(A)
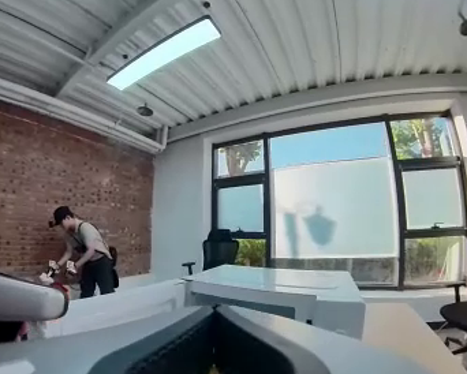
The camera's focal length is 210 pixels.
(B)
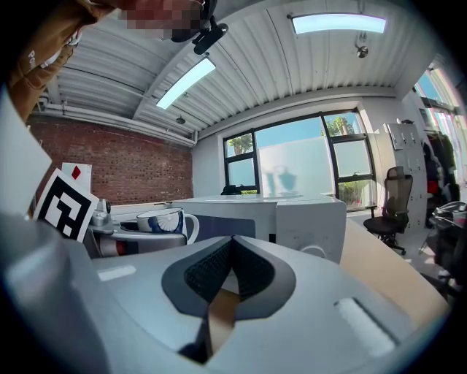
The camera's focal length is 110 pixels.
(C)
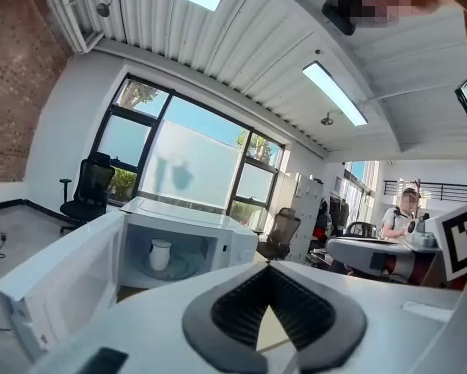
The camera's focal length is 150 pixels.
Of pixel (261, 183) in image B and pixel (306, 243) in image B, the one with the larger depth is pixel (261, 183) in image B.
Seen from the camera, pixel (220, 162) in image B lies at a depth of 2.94 m.
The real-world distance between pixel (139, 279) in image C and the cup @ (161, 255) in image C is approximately 0.10 m.
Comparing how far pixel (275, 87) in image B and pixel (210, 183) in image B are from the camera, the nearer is pixel (275, 87) in image B.
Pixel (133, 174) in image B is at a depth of 1.98 m.
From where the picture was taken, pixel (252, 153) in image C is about 3.16 m away.
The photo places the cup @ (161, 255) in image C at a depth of 0.46 m.
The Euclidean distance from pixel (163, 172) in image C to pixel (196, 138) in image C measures 0.84 m.
